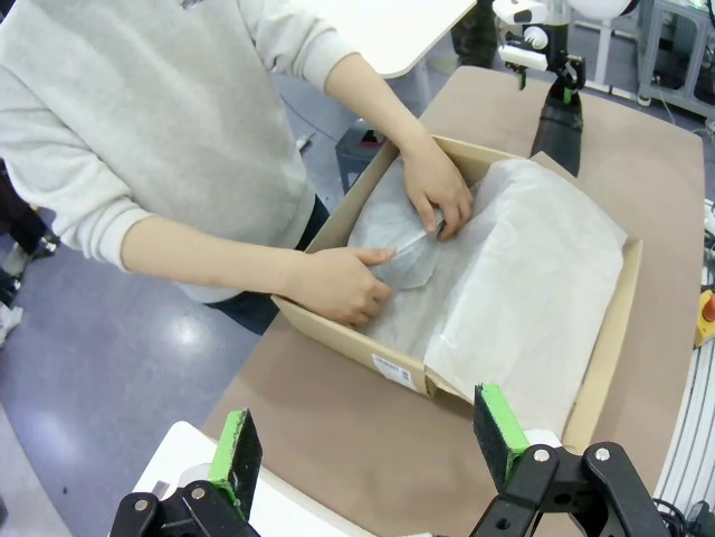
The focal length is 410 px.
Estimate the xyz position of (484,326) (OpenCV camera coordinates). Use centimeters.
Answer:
(13.8, 5.6, 42.7)

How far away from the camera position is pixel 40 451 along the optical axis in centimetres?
161.7

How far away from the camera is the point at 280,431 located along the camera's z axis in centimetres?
52.0

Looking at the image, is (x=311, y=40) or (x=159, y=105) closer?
(x=159, y=105)

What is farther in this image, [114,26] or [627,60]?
[627,60]

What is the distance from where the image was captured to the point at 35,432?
66.54 inches

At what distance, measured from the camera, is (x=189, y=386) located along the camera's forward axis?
1660 millimetres

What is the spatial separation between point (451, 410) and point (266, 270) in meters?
0.287

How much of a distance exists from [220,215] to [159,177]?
0.124m

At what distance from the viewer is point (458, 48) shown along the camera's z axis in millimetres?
2097

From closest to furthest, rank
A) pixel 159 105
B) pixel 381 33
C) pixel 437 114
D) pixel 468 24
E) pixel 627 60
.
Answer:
pixel 159 105 → pixel 437 114 → pixel 381 33 → pixel 468 24 → pixel 627 60

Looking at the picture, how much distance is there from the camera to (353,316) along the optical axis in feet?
1.629

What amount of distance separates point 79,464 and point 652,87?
3.711 meters

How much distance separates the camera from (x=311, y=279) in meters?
0.467

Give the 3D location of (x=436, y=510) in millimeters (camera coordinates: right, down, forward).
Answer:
(94, 282, 425)

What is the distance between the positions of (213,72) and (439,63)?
2245 mm

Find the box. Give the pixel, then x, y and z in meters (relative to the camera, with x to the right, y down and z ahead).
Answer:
(358,348), at (0.000, 0.086, 0.469)

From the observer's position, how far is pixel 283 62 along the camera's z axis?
21.08 inches
